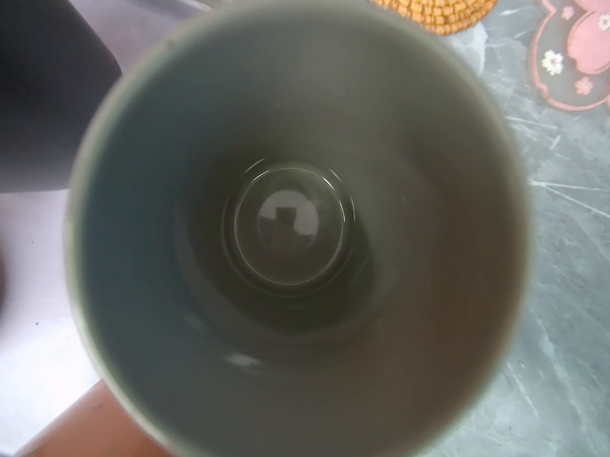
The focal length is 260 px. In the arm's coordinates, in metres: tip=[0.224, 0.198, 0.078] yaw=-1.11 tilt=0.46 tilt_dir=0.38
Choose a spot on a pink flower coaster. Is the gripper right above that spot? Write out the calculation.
Pink flower coaster: at (598, 45)
Where the gripper would land: (287, 306)
Offset right in the image: about 0.206 m
Offset up in the image: about 0.159 m
Image right, in the arm's axes = (cos(yaw), sin(yaw)) = (cos(-1.11), sin(-1.11)) = (0.445, -0.896)
Image up, in the arm's axes = (-sin(yaw), cos(yaw)) = (0.896, 0.445)
Move = offset right * image right + offset up * image up = 0.206 * (0.445, -0.896) + 0.159 * (0.896, 0.445) = (0.234, -0.114) m
Target = tip + move = (0.224, 0.198) + (0.234, -0.114) = (0.458, 0.084) m
Length of the move = sqrt(0.234^2 + (-0.114)^2) = 0.260 m
Lined up (within 0.02 m)? 0.260 >= 0.02, so no
